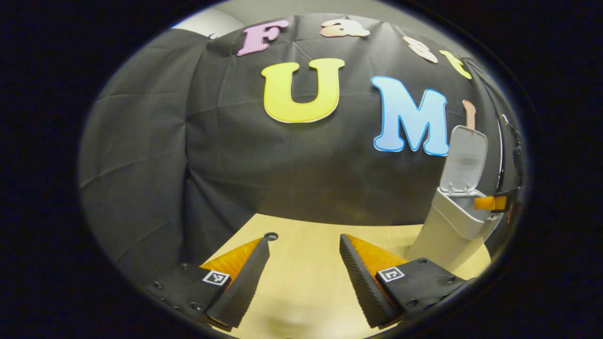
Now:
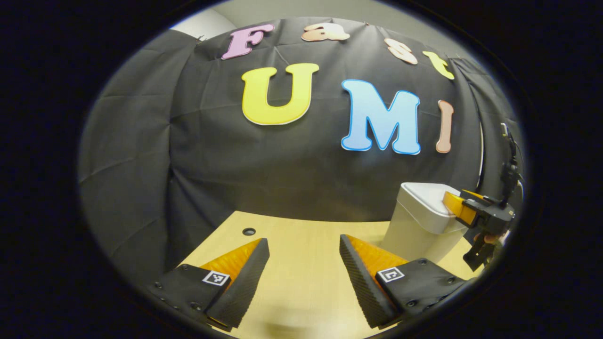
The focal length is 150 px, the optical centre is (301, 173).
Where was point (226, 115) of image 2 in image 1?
[247, 112]
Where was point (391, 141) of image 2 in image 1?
[423, 142]
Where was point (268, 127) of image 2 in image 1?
[293, 126]
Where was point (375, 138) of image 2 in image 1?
[407, 138]
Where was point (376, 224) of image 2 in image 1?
[405, 227]
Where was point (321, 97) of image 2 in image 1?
[349, 94]
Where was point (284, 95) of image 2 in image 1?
[310, 91]
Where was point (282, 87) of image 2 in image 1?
[307, 83]
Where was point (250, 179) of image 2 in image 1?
[274, 181]
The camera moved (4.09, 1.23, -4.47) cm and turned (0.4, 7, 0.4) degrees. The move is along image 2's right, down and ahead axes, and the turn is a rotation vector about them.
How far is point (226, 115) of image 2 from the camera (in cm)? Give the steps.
In image 1: (247, 112)
Lens distortion: too large to triangulate
Depth: about 59.5 cm
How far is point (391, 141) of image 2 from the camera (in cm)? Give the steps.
In image 1: (423, 142)
Lens distortion: too large to triangulate
Depth: about 56.0 cm
